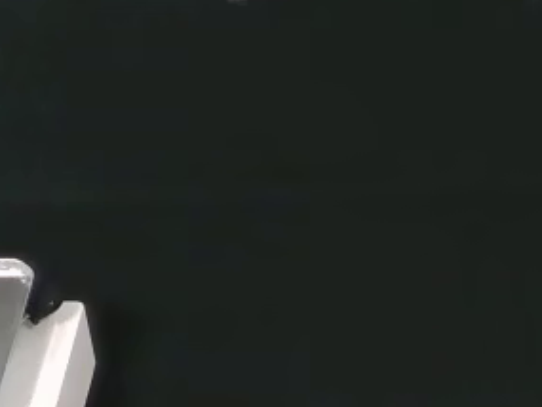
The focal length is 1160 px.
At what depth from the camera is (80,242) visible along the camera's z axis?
0.765m

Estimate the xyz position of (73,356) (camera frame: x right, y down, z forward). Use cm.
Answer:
(-10.5, 8.2, 61.9)

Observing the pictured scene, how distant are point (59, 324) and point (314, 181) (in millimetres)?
249

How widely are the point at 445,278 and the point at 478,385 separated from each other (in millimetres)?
91

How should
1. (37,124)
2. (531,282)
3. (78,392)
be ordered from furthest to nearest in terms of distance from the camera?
(37,124), (531,282), (78,392)

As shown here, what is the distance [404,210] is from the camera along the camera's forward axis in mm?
786

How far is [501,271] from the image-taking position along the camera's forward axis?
73.7 cm

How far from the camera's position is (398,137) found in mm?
851

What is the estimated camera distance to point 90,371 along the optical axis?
0.651 metres

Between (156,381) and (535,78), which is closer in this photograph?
(156,381)

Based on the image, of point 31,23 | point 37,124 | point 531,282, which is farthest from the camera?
point 31,23

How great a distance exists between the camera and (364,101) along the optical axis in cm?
88.9

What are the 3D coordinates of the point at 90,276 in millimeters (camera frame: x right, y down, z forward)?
(-114, 47, 739)

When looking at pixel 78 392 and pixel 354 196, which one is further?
pixel 354 196

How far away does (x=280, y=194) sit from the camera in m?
0.801

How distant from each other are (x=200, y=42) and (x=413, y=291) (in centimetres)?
33.6

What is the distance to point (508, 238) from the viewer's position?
76.2cm

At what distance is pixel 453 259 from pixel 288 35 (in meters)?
0.302

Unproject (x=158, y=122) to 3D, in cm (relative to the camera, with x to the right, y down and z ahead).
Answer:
(-8.3, -6.0, 87.1)

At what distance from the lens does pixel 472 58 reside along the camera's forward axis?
0.936m

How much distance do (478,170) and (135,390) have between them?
303 millimetres

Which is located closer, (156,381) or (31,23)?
(156,381)

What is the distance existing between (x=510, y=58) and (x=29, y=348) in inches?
19.51
